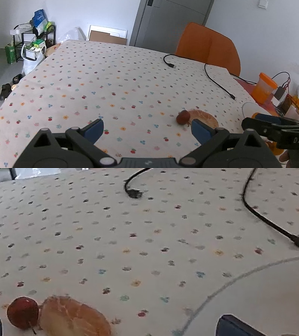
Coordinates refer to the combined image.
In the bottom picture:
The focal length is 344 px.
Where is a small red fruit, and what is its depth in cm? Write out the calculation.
Location: (23, 312)
Opposite edges: (6, 312), (39, 314)
Span in the image = sqrt((39 - 6)^2 + (314 - 312)^2) = 33 px
Physical span: about 2.7 cm
Depth = focal length * physical span / span in the image = 344 * 2.7 / 33 = 28.1 cm
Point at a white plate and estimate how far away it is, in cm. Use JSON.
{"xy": [272, 280], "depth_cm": 21.4}
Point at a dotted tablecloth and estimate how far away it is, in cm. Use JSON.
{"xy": [97, 225], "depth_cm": 40.1}
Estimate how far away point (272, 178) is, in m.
0.421
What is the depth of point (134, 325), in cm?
25.3
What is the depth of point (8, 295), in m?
0.316
